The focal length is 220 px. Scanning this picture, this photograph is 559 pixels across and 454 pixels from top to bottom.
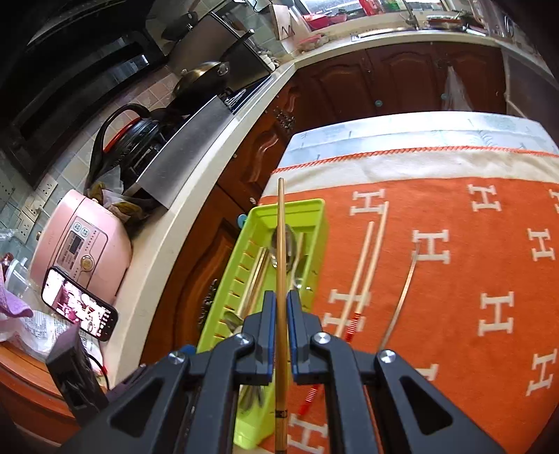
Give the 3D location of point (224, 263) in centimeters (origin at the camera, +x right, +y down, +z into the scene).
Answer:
(-12.3, 5.2, 45.9)

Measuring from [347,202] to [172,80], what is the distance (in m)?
1.177

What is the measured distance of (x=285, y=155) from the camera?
45.3 cm

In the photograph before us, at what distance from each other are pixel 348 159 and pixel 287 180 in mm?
119

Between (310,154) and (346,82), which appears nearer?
(310,154)

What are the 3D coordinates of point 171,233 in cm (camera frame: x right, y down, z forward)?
(-18.4, -1.2, 32.9)

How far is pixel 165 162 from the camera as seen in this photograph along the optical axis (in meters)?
0.365

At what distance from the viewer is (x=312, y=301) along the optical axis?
237mm

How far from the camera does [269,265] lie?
0.298 metres

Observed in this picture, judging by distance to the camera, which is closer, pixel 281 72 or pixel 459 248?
pixel 459 248

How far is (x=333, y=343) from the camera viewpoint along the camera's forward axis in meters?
0.073

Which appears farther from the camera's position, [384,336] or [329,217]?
[329,217]

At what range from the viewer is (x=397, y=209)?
0.243 metres

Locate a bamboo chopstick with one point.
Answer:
(280, 244)

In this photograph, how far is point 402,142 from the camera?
0.300m

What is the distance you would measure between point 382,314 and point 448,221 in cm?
13.7

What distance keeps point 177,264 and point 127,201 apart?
0.615 feet

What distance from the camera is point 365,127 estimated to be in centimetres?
37.3
